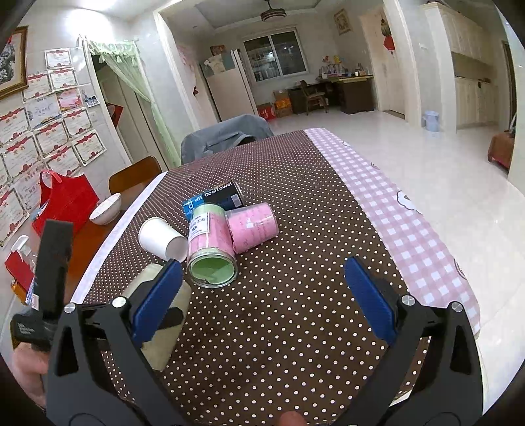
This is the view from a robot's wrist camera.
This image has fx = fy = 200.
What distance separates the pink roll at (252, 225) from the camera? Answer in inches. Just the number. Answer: 11.1
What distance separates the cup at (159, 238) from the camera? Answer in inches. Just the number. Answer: 12.1
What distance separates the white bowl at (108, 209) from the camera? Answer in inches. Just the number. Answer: 22.5
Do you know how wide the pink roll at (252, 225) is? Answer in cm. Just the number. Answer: 6.7
